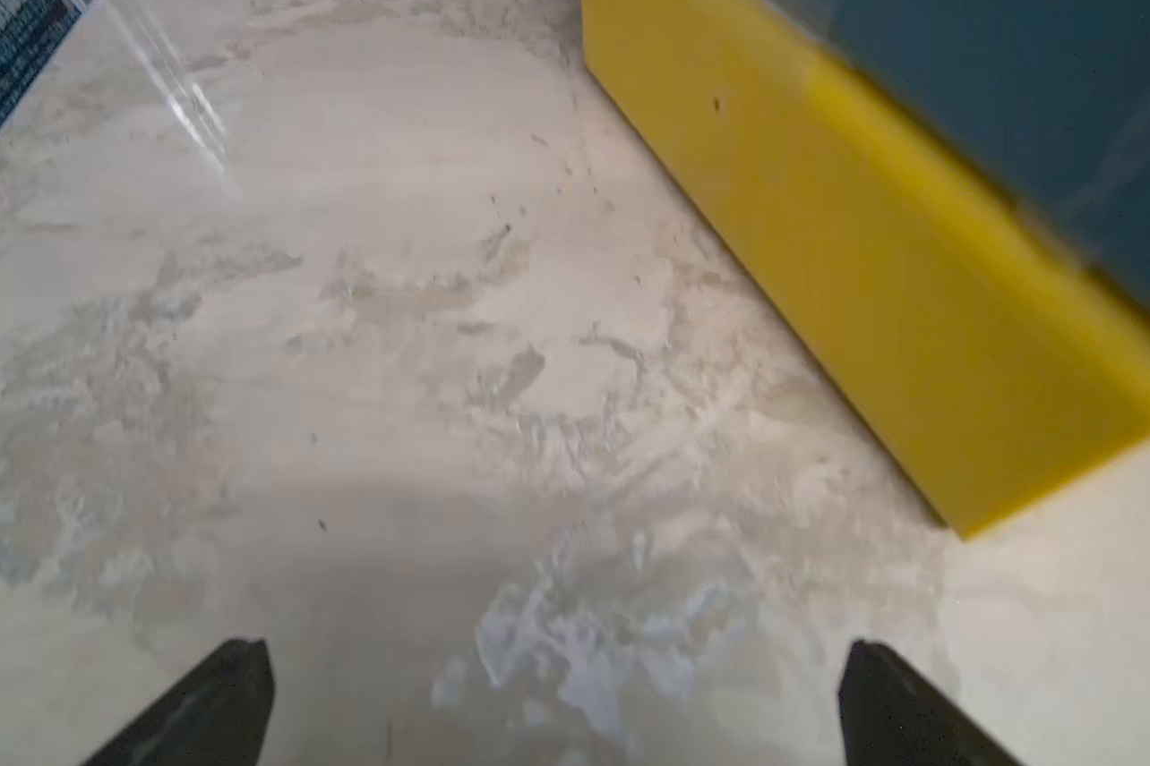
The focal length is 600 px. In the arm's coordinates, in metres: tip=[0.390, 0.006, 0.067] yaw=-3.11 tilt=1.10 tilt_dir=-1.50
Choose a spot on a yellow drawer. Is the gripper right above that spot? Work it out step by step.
Yellow drawer: pixel (1001, 367)
Going straight down, the gripper lands at: (586, 710)
Error right in the picture: about 0.080 m
Error up in the picture: about 0.044 m
Picture right, in the arm's axes = (cos(yaw), sin(yaw)) = (cos(-3.11), sin(-3.11)) = (-1.000, -0.032)
Picture up, in the arm's axes = (-sin(yaw), cos(yaw)) = (0.032, -1.000)
Move = error right * picture right + error up * picture up = 0.080 * (-1.000, -0.032) + 0.044 * (0.032, -1.000) = (-0.079, -0.047) m
Goal = tip + move = (0.390, 0.006) + (-0.079, -0.047) = (0.311, -0.041) m
Length of the move = sqrt((-0.079)^2 + (-0.047)^2) = 0.092 m
Lined up (within 0.02 m)? 0.092 >= 0.02, so no
